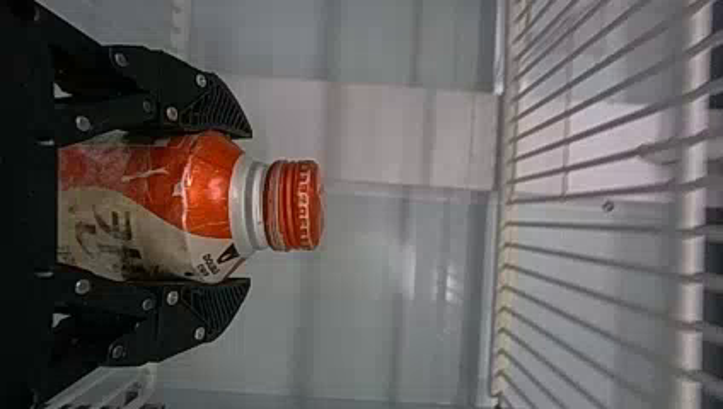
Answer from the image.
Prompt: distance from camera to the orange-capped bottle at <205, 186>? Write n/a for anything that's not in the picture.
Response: 13.5 centimeters

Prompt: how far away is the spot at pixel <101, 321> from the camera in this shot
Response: 11.0 centimeters

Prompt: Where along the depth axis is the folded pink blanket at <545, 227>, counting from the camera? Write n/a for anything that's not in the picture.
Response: n/a

